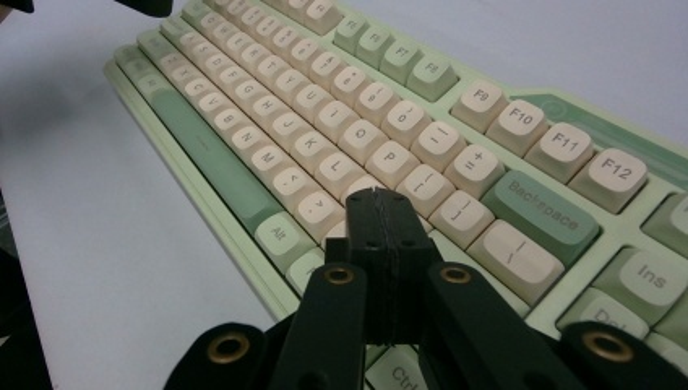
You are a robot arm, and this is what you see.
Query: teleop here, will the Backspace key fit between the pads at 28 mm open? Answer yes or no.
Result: yes
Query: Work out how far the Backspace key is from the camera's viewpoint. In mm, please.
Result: 122
